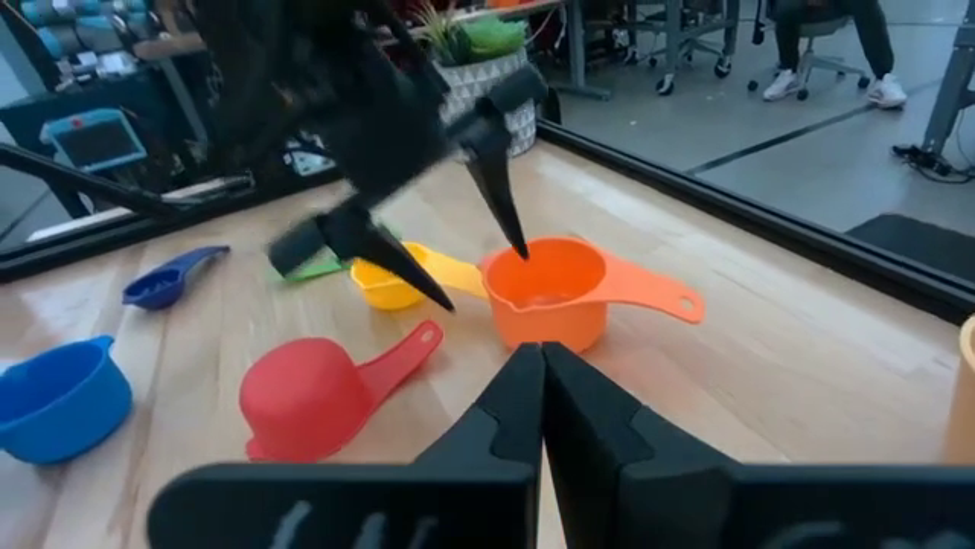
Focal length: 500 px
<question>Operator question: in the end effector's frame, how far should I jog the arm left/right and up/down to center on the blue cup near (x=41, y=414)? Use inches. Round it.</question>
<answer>Move 11 inches left and 5 inches down.</answer>
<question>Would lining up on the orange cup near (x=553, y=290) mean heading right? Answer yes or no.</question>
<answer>Yes.</answer>
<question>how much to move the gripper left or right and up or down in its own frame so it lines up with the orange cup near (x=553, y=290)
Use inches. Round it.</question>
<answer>It's 1 inch right and 3 inches down.</answer>
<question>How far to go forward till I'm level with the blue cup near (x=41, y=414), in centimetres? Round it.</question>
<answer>Estimated 16 centimetres.</answer>
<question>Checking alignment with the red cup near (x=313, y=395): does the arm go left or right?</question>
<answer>I'm going with left.</answer>
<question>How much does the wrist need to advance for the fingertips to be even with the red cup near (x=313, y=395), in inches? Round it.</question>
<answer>Still 6 inches.</answer>
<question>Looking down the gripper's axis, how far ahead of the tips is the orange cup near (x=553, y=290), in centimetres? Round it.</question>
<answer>Around 24 centimetres forward.</answer>
